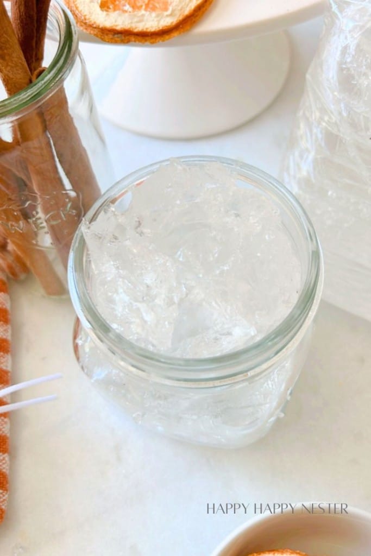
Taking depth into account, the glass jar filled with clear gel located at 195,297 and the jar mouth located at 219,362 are 3.5cm apart.
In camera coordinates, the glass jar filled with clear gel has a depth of 32.5cm.
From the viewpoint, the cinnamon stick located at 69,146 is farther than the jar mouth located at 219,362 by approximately 5.6cm.
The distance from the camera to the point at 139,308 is 32.2cm.
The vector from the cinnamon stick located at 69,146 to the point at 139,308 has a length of 7.4cm.
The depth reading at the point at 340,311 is 40.6cm.
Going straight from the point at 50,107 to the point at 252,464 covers 16.2cm.
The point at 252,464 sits 36.9cm from the camera.
